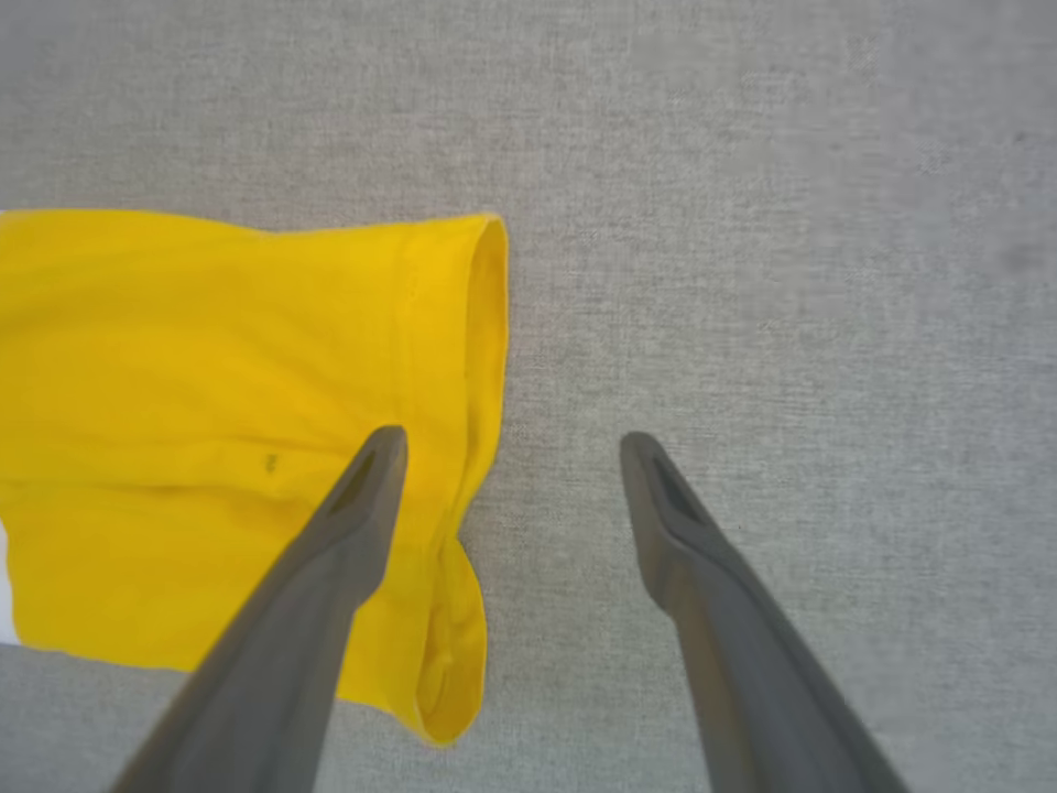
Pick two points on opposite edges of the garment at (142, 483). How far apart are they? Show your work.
True size ~ 12.6 cm
Edge pixels: (139, 665), (148, 213)
Apparent size = sqrt((148 - 139)**2 + (665 - 213)**2) = 452 px
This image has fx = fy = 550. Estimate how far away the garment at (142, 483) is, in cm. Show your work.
Distance = focal length * true size / apparent size = 550 * 12.6 / 452 = 15.3 cm
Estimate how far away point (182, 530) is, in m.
0.149
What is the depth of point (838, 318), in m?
0.143
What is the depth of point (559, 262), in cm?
14.8
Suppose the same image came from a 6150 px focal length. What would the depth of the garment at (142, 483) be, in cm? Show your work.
Distance = focal length * true size / apparent size = 6150 * 12.6 / 452 = 171.4 cm
